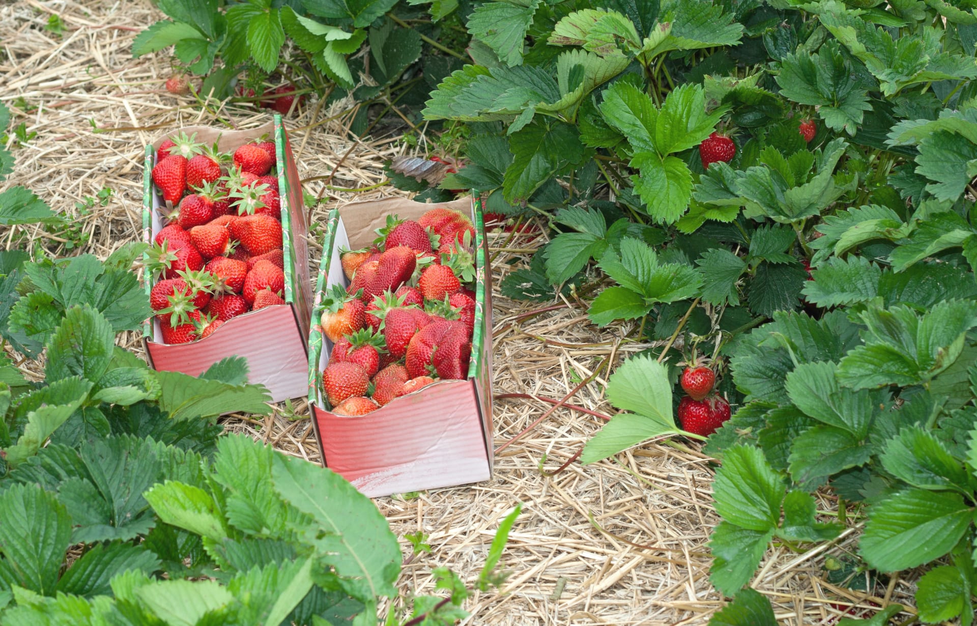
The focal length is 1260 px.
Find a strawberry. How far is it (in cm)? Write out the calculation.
Location: (439, 350)
Endpoints: (406, 364), (469, 339)
Size in the image = √((469 - 406)² + (364 - 339)²) = 68 px
Physical size ≈ 4.9 cm
Depth = focal length × physical size / size in the image = 1260 × 4.9 / 68 = 90.8 cm
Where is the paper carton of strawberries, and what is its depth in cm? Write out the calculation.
Location: (403, 345)
Endpoints: (403, 201), (403, 488)
Size in the image = 488 - 201 = 287 px
Physical size ≈ 21.1 cm
Depth = focal length × physical size / size in the image = 1260 × 21.1 / 287 = 92.6 cm
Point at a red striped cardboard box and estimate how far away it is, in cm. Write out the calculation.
Location: (414, 418)
Endpoints: (385, 201), (420, 488)
Size in the image = √((420 - 385)² + (488 - 201)²) = 289 px
Physical size ≈ 20.4 cm
Depth = focal length × physical size / size in the image = 1260 × 20.4 / 289 = 88.9 cm
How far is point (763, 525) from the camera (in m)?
0.74
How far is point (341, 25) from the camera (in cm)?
115.8
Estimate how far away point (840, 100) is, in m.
0.88
